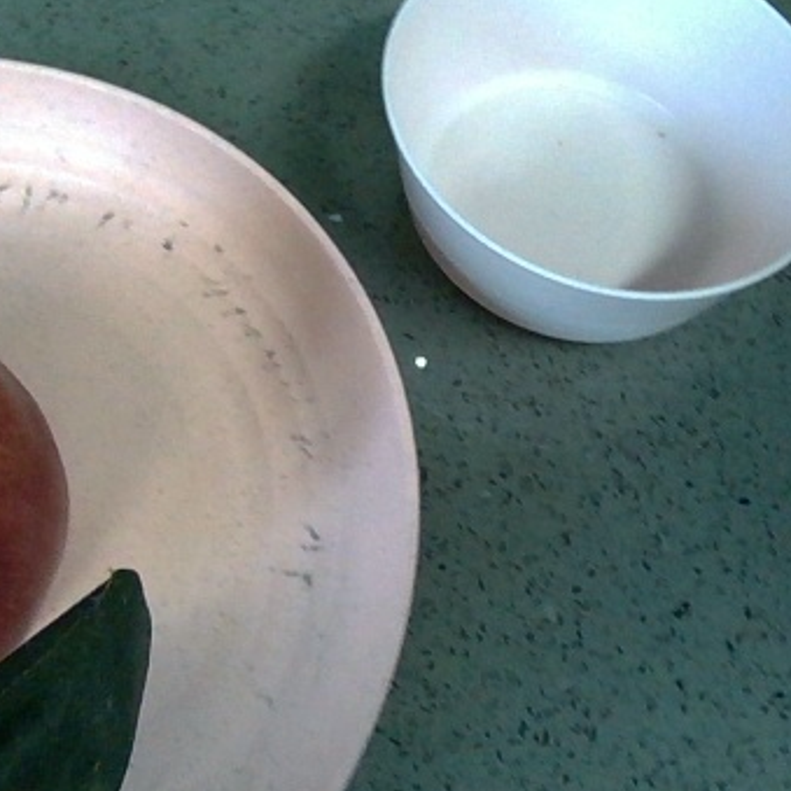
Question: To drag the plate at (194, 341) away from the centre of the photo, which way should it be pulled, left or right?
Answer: left

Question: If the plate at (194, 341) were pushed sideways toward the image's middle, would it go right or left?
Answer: right

